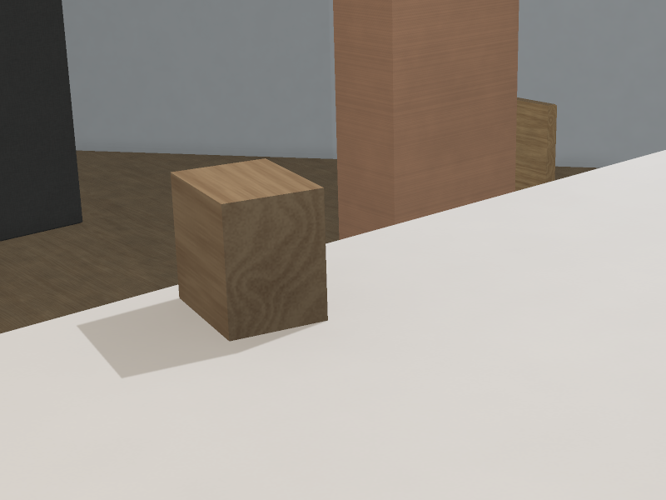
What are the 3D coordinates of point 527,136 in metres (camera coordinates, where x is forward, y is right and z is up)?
(3.182, 0.507, 0.297)

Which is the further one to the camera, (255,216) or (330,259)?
(330,259)

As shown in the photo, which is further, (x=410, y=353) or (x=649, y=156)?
(x=649, y=156)

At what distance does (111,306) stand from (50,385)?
0.05 m

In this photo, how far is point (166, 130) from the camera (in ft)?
12.72

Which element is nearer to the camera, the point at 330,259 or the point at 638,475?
the point at 638,475

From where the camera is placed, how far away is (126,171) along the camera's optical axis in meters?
3.70

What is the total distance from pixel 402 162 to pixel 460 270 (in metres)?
1.09

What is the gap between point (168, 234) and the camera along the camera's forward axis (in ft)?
10.08

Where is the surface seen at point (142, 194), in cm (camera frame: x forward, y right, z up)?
(344.0, -53.7, 15.6)

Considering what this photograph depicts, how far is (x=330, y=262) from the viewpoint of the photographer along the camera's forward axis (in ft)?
1.23

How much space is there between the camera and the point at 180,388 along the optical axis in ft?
0.95

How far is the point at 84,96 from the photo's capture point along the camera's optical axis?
12.823ft

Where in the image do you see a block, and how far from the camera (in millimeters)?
[250, 247], 312 millimeters

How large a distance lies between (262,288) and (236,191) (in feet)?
0.09

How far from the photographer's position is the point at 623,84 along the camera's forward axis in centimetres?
349.5

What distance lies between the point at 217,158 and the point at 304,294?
11.560 feet

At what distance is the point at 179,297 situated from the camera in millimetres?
349
